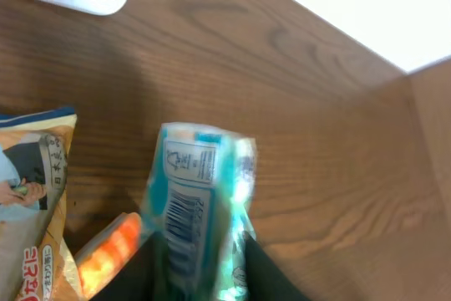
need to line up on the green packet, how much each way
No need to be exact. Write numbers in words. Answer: right: zero centimetres; up: two centimetres
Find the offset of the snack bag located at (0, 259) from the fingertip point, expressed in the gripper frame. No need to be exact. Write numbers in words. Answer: left: seven centimetres; down: zero centimetres; back: zero centimetres
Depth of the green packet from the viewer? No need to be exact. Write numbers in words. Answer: eight centimetres
